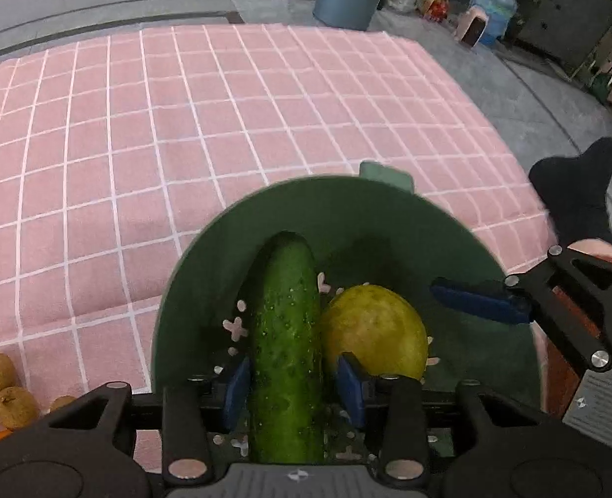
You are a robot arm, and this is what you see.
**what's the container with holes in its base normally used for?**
It's normally used for rinsing and draining food such as fruit and vegetables.

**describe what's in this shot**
A gripper is positioned over a green perforated bowl holding a cucumber and a yellow-green fruit, on a pink checked tablecloth.

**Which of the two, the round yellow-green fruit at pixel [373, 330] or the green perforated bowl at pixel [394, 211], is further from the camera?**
green perforated bowl

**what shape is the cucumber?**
long and cylindrical, rounded end

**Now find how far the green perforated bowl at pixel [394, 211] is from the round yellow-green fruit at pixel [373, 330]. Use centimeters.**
7.3

